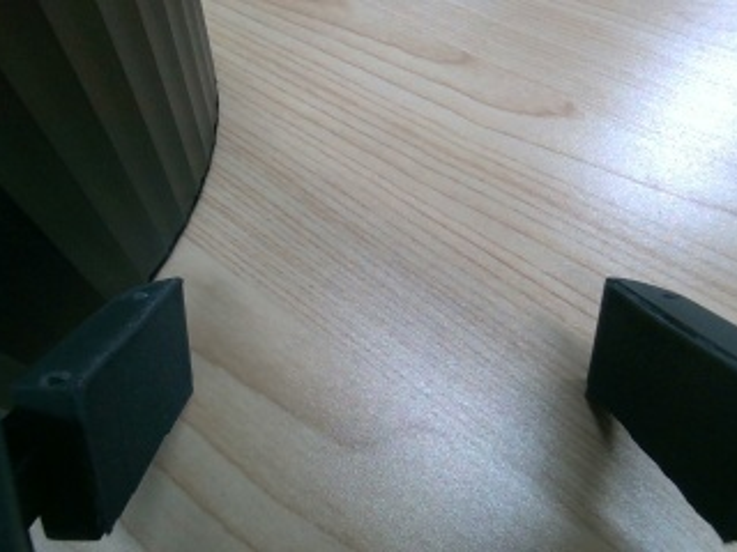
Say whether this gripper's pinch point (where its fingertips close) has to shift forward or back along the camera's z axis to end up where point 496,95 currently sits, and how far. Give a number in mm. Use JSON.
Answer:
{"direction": "forward", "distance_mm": 29}

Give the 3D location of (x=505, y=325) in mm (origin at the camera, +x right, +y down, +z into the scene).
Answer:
(29, 11, 109)

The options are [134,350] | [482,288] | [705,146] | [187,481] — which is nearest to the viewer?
[134,350]

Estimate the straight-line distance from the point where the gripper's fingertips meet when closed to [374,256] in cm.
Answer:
1.2

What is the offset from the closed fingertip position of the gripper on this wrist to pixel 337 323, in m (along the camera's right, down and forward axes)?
(-0.011, 0.004, -0.005)

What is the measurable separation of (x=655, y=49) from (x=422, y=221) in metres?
0.097

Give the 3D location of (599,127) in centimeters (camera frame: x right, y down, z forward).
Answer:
(6.2, -4.0, 13.6)

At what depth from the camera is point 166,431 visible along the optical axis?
7.8 centimetres

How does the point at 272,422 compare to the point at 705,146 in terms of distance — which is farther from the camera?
the point at 705,146

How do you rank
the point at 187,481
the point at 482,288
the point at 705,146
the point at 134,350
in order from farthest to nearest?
the point at 705,146 > the point at 482,288 > the point at 187,481 > the point at 134,350

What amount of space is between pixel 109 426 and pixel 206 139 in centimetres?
8.1

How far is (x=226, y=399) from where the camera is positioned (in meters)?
0.099

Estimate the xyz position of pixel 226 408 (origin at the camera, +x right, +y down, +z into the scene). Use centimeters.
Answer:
(-2.8, 2.6, 9.9)

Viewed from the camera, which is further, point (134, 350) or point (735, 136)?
point (735, 136)

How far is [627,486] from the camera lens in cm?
9.4

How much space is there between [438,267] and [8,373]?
3.30 inches

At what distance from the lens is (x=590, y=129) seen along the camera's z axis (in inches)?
5.35

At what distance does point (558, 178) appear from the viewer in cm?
12.8

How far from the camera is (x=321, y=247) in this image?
11.7cm

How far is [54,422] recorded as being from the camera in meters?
0.056

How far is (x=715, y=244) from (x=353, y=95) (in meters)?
0.098

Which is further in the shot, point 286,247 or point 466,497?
point 286,247

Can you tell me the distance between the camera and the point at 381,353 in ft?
0.344

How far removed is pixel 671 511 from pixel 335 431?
0.063m

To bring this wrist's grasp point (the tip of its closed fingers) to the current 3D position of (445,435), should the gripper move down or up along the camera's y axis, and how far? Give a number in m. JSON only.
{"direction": "down", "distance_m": 0.024}

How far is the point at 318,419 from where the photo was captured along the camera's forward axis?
0.322 feet

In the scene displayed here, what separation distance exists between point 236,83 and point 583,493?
132mm
